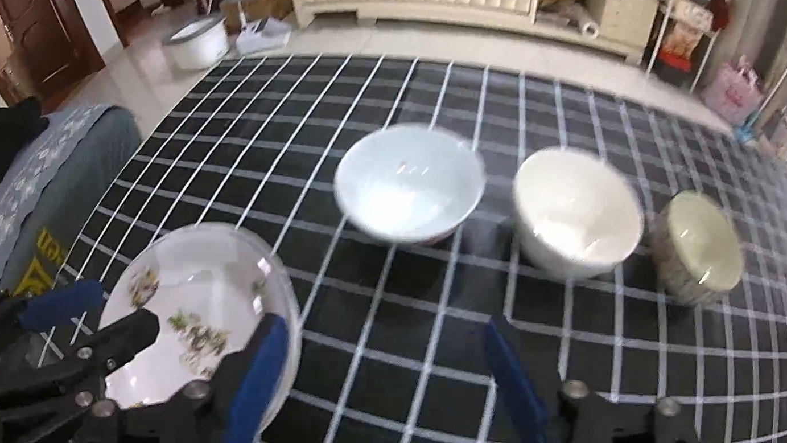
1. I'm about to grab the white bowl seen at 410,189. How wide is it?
about 4.5 in
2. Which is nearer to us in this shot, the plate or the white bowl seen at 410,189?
the plate
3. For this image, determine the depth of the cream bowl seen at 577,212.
about 10.7 in
